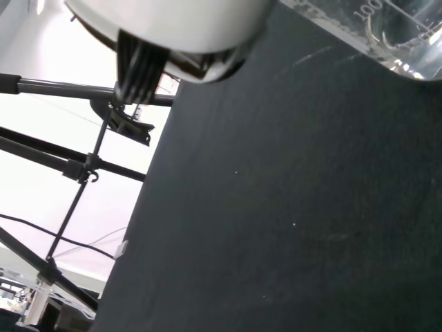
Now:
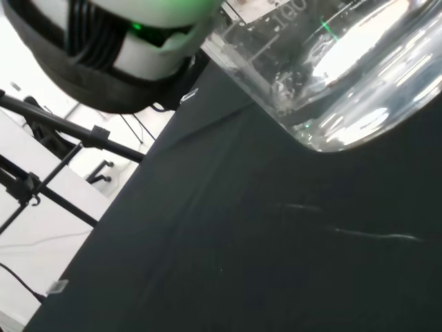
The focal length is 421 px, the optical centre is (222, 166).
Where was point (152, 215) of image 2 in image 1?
[181, 147]
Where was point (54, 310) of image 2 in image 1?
[118, 272]
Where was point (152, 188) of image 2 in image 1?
[181, 122]
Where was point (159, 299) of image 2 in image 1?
[188, 227]
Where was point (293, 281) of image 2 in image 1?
[308, 148]
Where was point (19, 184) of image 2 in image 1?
[71, 164]
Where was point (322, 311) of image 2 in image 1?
[345, 168]
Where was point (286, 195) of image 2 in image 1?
[294, 54]
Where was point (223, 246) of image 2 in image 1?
[238, 146]
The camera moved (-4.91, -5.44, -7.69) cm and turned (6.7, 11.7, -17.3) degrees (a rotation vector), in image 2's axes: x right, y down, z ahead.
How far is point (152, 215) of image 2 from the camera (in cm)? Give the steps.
Match in image 1: (181, 147)
Lens distortion: small
Corrected for the turn = (181, 147) rotated by (-6.7, -11.7, 17.3) degrees = (93, 171)
Disparity in x = 93 - 152 = -59 px
Pixels from centre = 93 - 222 = -129 px
Depth = (focal length * move right - pixels from centre * move ahead) / disparity = (421 * (-4.91) - (-129) * (-7.69)) / (-59) = (-2067.11 - 992.01) / (-59) = -3059.12 / (-59) = 51.8 cm
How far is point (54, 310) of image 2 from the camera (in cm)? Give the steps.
Match in image 1: (118, 272)
Lens distortion: small
Corrected for the turn = (118, 272) rotated by (-6.7, -11.7, 17.3) degrees = (-23, 283)
Disparity in x = -23 - 54 = -77 px
Pixels from centre = -23 - 222 = -245 px
Depth = (focal length * move right - pixels from centre * move ahead) / disparity = (421 * (-4.91) - (-245) * (-7.69)) / (-77) = (-2067.11 - 1884.05) / (-77) = -3951.16 / (-77) = 51.3 cm
